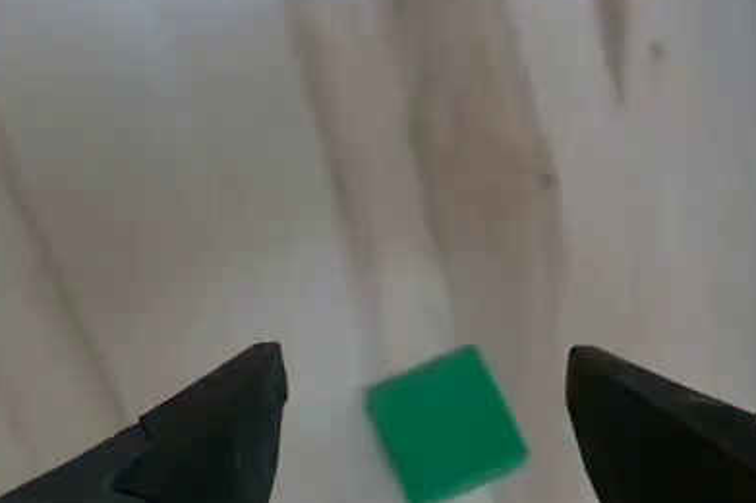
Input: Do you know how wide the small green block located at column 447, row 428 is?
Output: That'd be about 3.3 centimeters.
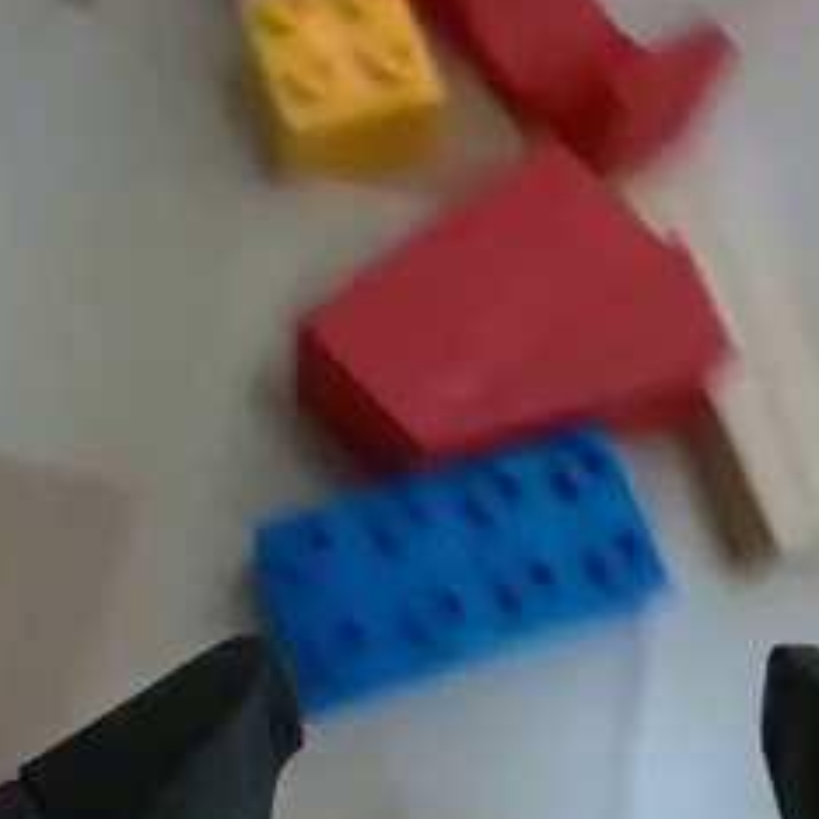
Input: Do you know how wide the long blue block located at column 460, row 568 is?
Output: That'd be about 3.2 centimeters.
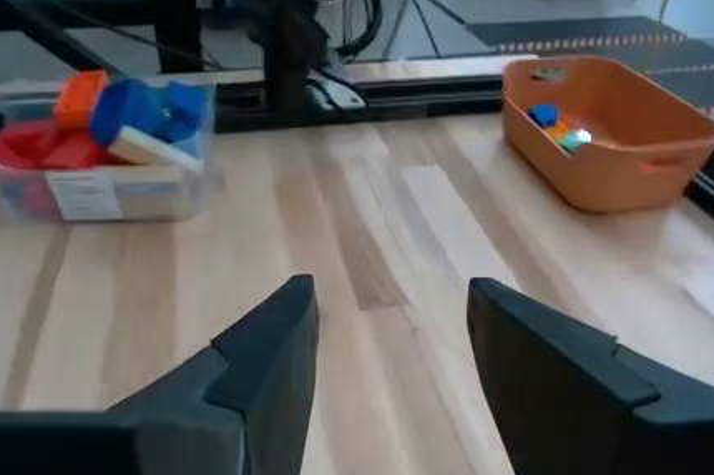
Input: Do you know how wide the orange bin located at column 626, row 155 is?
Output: That'd be about 21.4 centimeters.
